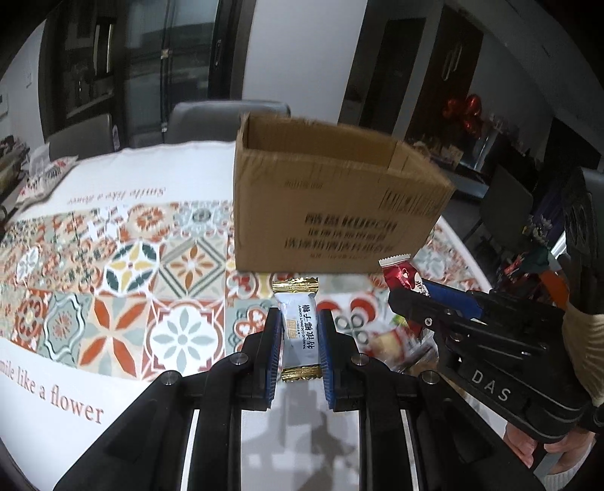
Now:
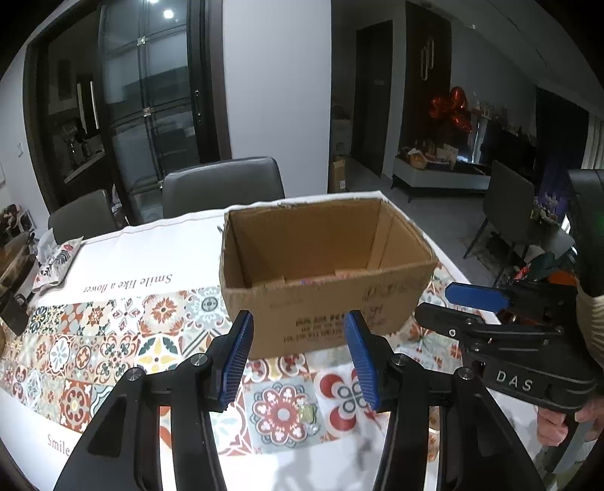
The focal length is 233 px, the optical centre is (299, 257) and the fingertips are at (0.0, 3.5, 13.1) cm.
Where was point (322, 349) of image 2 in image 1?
[321, 272]
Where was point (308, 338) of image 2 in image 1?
[312, 249]
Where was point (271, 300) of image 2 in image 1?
[288, 175]
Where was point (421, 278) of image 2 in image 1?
[436, 204]
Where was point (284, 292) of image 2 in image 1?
[305, 167]
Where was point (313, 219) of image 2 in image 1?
[330, 142]
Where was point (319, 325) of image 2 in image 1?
[329, 229]
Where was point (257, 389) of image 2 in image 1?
[242, 306]
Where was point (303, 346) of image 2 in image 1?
[302, 262]
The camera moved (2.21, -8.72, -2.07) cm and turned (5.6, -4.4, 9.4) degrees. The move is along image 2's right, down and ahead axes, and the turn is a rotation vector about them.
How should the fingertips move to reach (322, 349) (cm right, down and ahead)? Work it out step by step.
In image 1: (321, 272)
Lens distortion: too large to triangulate
Estimated depth ≈ 30.3 cm
Right of the camera ≈ 3.2 cm
Down from the camera ≈ 12.7 cm
Offset = (right, down, depth) − fingertips = (3.2, 12.7, 30.3) − (0.0, 3.5, 13.1) = (3.2, 9.2, 17.2) cm
Is that point where the fingertips would close? no
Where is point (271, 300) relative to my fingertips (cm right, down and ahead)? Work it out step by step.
In image 1: (288, 175)
Lens distortion: small
Without the rotation = (288, 175) rotated by (-5.6, 4.4, -9.4) degrees = (295, 201)
Disparity in y = 201 − 300 = -99 px
Pixels from centre = 201 − 257 = -56 px
Depth = (focal length × move down − pixels from centre × move ahead) ÷ disparity = (233 × (-8.72) − (-56) × (-2.07)) ÷ (-99) = (-2031.76 − 115.92) ÷ (-99) = -2147.68 ÷ (-99) = 21.7 cm
Right of the camera = (x − centre x) × depth ÷ focal length = (271 − 299) × 21.7 ÷ 233 = -2.6 cm
Down from the camera = (y − centre y) × depth ÷ focal length = (300 − 257) × 21.7 ÷ 233 = 4.0 cm
Offset = (right, down, depth) − fingertips = (-2.6, 4.0, 21.7) − (0.0, 3.5, 13.1) = (-2.6, 0.5, 8.6) cm
Is that point where the fingertips would close? no
